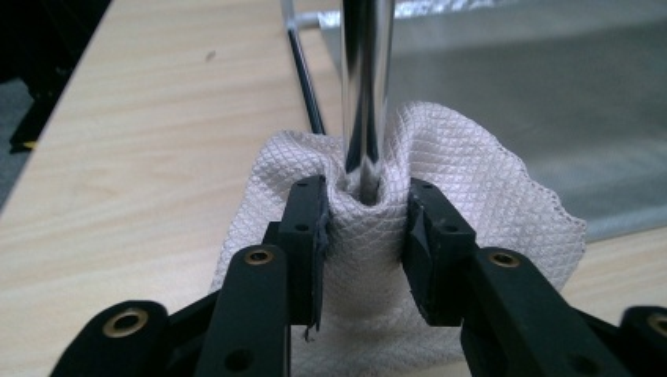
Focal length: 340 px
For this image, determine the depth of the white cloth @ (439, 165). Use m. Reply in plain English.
In camera coordinates, the white cloth @ (439, 165) has a depth of 0.140 m.
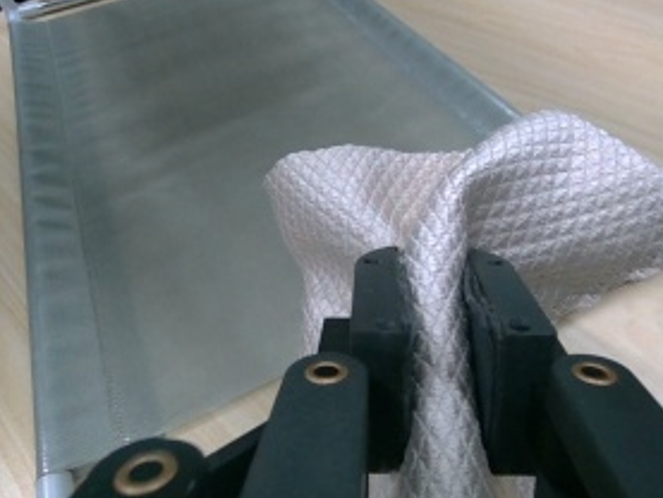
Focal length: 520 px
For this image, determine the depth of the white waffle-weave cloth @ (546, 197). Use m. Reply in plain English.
In camera coordinates, the white waffle-weave cloth @ (546, 197) has a depth of 0.143 m.
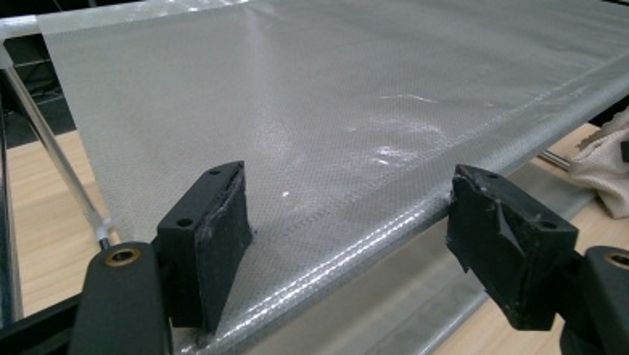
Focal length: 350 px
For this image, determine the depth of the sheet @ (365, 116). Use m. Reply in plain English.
In camera coordinates, the sheet @ (365, 116) has a depth of 0.192 m.
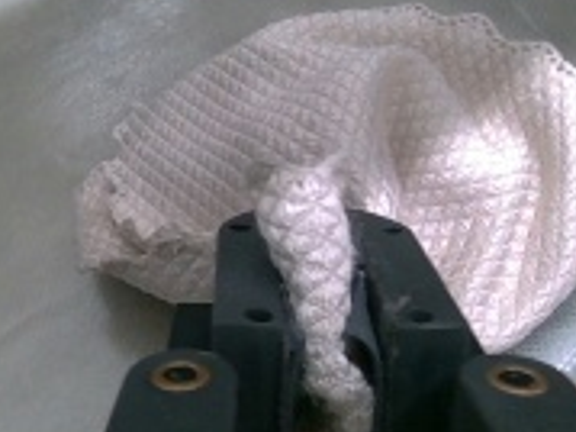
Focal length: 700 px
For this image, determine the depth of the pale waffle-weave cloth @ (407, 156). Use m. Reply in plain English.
In camera coordinates, the pale waffle-weave cloth @ (407, 156) has a depth of 0.124 m.
